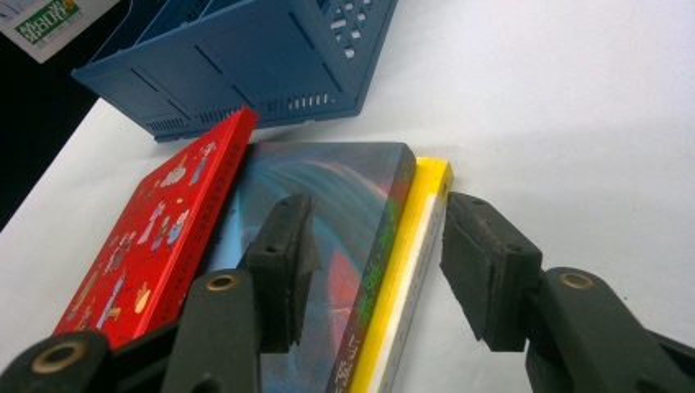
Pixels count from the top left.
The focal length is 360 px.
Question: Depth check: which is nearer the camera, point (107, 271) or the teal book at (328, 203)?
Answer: teal book at (328, 203)

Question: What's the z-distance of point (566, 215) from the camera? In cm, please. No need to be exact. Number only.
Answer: 15

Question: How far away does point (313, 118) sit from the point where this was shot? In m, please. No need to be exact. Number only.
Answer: 0.27

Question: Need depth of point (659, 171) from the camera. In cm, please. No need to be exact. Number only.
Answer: 15

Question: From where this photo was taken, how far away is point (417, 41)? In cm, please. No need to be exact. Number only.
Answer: 26

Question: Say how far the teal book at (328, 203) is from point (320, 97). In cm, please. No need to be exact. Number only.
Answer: 10

